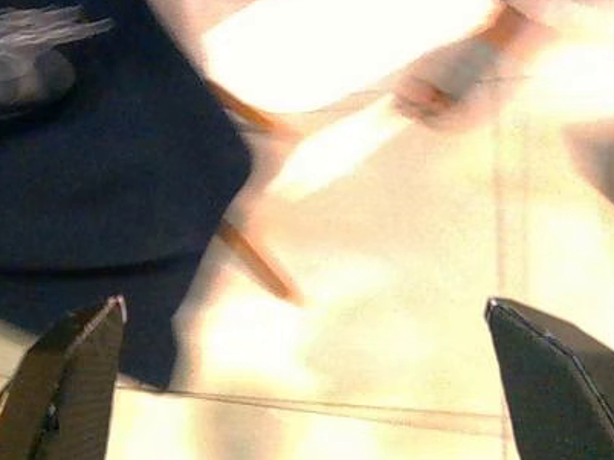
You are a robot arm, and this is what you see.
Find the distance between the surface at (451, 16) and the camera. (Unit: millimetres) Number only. 1121
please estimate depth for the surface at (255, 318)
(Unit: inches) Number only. 37.1
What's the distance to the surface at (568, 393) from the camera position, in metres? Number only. 0.088
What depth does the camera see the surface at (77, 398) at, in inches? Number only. 3.3
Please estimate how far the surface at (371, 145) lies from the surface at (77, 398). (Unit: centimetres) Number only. 97.1
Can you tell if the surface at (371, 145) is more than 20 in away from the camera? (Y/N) Y.
